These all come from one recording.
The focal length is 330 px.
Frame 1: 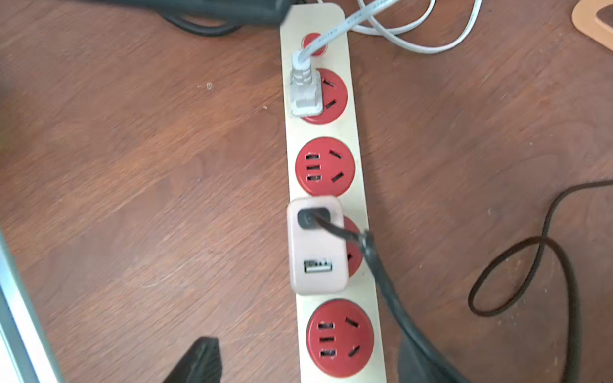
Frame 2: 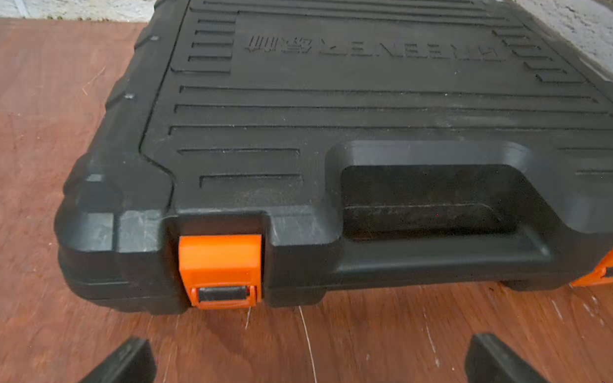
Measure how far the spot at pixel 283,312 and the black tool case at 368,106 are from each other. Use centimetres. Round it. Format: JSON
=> {"estimate_cm": 12}
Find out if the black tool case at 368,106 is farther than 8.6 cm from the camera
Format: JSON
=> {"estimate": true}
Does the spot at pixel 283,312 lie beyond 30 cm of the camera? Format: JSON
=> {"estimate": false}
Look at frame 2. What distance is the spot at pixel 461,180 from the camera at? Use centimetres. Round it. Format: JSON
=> {"estimate_cm": 19}
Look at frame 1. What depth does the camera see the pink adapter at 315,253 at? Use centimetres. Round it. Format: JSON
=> {"estimate_cm": 15}
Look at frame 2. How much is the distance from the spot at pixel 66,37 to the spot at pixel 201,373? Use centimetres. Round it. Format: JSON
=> {"estimate_cm": 38}
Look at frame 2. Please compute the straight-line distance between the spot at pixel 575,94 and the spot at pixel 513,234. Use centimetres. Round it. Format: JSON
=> {"estimate_cm": 12}
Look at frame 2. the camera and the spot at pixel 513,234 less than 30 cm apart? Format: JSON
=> {"estimate": true}
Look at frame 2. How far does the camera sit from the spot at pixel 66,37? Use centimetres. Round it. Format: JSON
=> {"estimate_cm": 37}
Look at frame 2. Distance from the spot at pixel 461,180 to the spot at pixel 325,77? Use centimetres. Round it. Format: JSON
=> {"estimate_cm": 10}
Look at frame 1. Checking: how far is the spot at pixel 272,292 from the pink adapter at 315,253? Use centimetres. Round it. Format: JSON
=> {"estimate_cm": 8}
